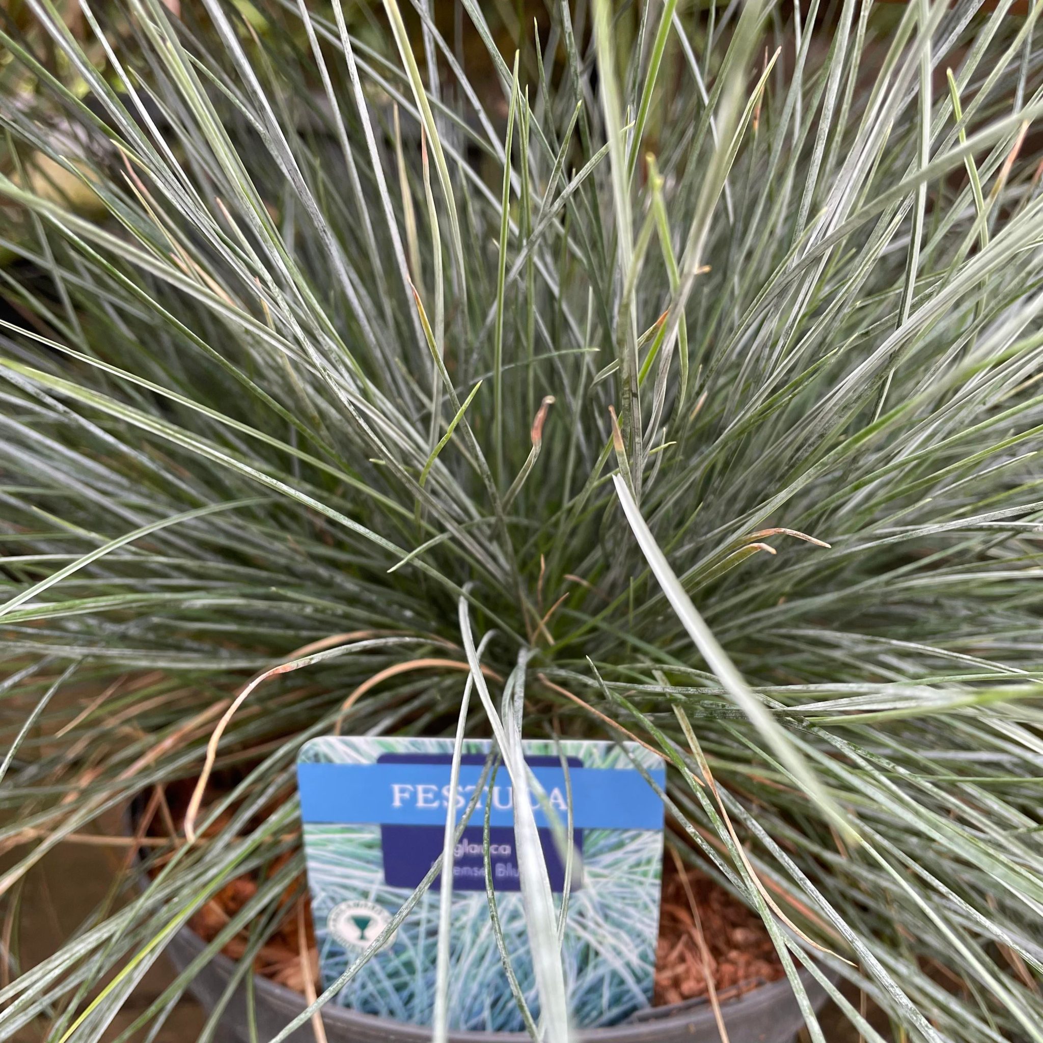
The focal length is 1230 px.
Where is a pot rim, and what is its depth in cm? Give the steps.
Pixel: (421, 1035)
Edge pixels: (166, 946), (818, 1004)
Span in the image = sqrt((818 - 166)^2 + (1004 - 946)^2) = 655 px
Real span: about 15.3 cm
Distance from the camera = focal length * real span / span in the image = 1230 * 15.3 / 655 = 28.7 cm
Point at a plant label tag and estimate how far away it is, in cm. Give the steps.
Pixel: (407, 836)
Edge pixels: (307, 855), (657, 893)
Span in the image = sqrt((657 - 307)^2 + (893 - 855)^2) = 352 px
Real span: about 8.1 cm
Distance from the camera = focal length * real span / span in the image = 1230 * 8.1 / 352 = 28.3 cm
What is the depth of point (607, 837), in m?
0.277
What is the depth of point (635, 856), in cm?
27.6
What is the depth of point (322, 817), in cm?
27.9
